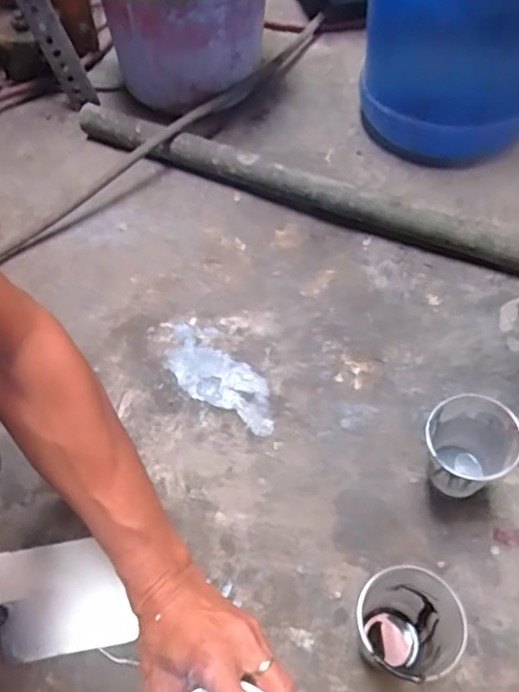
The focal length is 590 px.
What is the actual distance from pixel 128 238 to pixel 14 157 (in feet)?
0.839

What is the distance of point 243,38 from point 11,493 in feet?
2.230

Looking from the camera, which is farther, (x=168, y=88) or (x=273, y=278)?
(x=168, y=88)

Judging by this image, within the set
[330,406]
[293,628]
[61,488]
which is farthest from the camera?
[330,406]

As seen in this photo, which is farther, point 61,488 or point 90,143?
point 90,143

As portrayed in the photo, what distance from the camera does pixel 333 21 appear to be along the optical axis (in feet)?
3.386

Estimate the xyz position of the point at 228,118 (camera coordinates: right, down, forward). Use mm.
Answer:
(-45, -329, 879)

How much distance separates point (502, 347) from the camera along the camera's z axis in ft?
2.133

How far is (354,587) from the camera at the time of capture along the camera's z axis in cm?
52.2

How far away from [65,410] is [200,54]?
602 mm

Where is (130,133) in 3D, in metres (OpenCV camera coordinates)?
(-0.178, -0.292, 0.832)

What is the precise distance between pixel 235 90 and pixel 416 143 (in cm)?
27.7

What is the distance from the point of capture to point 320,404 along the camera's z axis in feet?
2.074

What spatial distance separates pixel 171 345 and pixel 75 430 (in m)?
0.267

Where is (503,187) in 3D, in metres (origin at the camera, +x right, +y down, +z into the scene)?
(0.325, -0.209, 0.798)

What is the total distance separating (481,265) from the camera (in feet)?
2.376

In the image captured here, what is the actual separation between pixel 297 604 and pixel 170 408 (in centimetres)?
23.6

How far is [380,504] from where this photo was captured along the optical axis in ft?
1.857

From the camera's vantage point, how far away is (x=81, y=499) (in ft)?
1.390

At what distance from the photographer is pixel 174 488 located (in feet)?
1.892

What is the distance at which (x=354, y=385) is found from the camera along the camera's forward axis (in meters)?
0.642

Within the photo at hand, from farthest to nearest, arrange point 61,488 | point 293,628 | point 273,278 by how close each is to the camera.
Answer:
1. point 273,278
2. point 293,628
3. point 61,488

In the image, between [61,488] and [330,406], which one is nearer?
[61,488]
